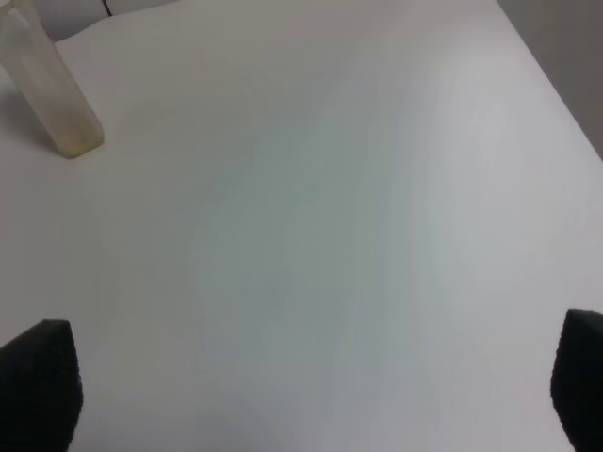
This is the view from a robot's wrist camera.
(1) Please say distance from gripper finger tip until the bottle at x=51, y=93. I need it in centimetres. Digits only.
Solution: 44.8
